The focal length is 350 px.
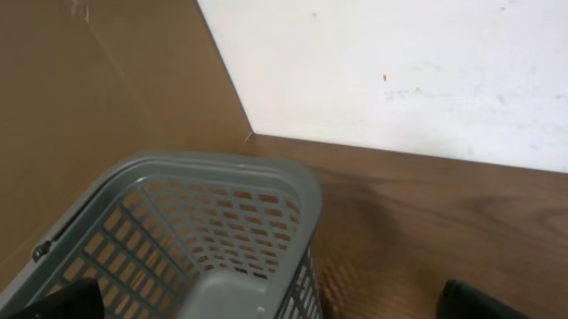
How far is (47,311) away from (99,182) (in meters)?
0.41

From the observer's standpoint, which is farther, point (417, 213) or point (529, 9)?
point (417, 213)

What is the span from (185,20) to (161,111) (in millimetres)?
184

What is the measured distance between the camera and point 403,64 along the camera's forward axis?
1.957ft

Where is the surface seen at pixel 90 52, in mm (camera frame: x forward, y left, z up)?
(532, 297, 164)

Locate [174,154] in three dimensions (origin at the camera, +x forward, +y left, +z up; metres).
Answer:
(0.439, 0.138, 0.007)

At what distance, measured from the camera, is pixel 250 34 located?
701mm

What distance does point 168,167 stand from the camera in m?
0.44

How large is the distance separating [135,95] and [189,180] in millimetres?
262

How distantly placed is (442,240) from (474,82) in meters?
0.25

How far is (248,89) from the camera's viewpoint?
0.81 metres

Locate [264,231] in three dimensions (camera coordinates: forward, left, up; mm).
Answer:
(467, 26, -96)

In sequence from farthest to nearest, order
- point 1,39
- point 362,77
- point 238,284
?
point 362,77, point 238,284, point 1,39

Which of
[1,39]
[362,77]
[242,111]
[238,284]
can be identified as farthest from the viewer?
[242,111]

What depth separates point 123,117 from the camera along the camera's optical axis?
0.59 m

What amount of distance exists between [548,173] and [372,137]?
29.8 cm

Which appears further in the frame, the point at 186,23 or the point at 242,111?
the point at 242,111

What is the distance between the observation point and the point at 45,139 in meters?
0.49

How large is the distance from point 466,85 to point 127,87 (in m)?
0.55

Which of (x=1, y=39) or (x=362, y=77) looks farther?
(x=362, y=77)

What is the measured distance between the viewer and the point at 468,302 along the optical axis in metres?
0.08

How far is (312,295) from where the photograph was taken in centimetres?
38.8

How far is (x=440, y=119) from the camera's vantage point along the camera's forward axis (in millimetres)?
634
